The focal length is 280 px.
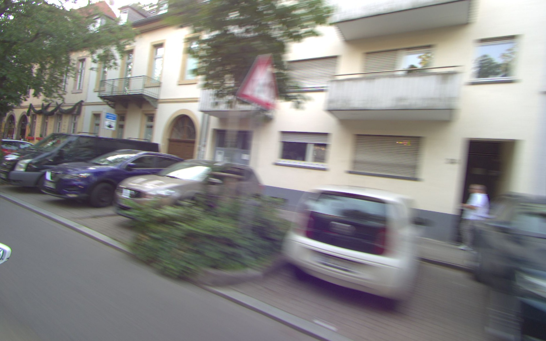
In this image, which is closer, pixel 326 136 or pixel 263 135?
pixel 326 136

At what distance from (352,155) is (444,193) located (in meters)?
2.95

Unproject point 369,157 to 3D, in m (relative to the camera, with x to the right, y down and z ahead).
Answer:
(3.19, -0.67, 9.37)

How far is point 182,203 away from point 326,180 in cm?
598

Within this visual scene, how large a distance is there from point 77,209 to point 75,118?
16.2 meters

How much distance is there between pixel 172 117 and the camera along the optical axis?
14510 millimetres

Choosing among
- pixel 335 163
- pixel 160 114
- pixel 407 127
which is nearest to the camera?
pixel 407 127

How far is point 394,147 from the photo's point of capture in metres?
8.99

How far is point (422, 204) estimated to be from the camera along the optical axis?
8.42m

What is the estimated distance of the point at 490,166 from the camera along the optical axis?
995 cm

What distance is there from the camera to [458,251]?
7.24 m

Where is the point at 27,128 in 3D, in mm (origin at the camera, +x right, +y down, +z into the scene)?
(-21339, -4179, 24235)

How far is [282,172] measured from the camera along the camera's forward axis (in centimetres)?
1097

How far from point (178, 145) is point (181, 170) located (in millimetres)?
8164

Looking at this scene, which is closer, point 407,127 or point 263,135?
point 407,127

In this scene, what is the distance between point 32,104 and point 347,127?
2760 centimetres

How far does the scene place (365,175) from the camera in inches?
369

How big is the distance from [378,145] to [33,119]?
91.6 ft

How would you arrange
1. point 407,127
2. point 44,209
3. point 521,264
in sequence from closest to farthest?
point 521,264 < point 44,209 < point 407,127

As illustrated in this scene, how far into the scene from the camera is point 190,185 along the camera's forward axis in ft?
20.7

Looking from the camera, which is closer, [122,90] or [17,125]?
[122,90]

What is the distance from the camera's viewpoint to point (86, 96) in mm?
19303

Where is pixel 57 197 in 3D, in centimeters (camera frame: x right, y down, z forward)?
(-537, 47, 695)
